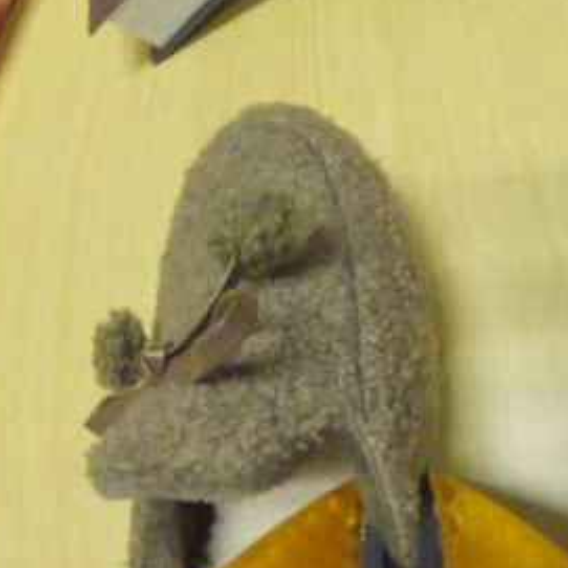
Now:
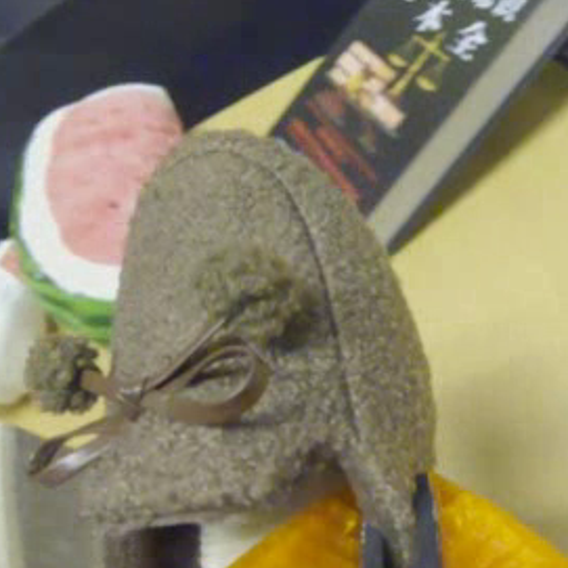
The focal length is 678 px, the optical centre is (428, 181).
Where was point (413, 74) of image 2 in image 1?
out of view
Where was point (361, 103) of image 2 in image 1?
out of view
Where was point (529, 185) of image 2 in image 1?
out of view
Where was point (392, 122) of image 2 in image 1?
out of view
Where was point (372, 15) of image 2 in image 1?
out of view
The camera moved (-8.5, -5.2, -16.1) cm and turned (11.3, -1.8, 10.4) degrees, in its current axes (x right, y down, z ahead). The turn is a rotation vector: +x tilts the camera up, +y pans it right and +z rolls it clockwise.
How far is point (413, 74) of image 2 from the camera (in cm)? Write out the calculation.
In image 1: out of view, so can't triangulate
Depth by eye ≈ 47.0 cm
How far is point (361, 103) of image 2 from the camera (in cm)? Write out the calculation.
In image 1: out of view, so can't triangulate
Depth by eye ≈ 49.4 cm
